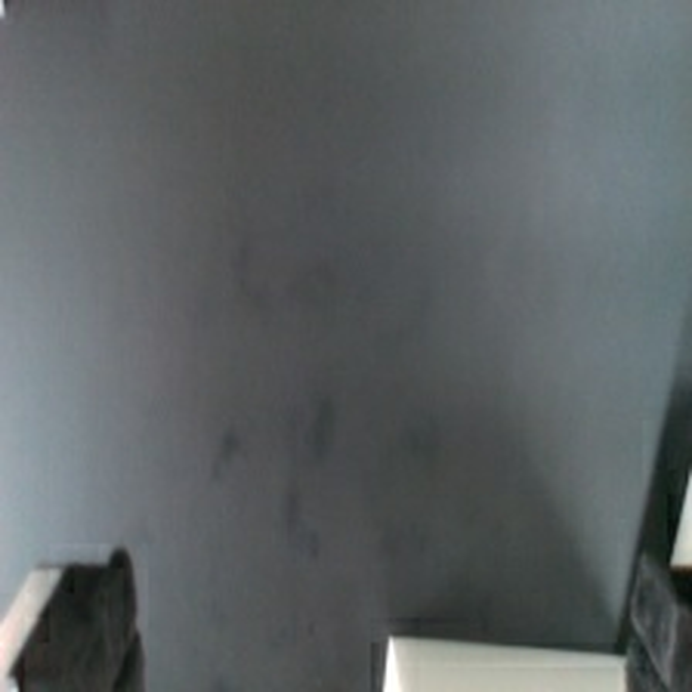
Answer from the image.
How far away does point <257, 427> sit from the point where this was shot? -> About 0.195 m.
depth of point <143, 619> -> About 0.206 m.
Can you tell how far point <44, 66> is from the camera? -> About 0.164 m.
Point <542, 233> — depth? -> About 0.193 m.
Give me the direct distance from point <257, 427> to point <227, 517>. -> About 0.026 m.
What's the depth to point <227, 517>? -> About 0.201 m.
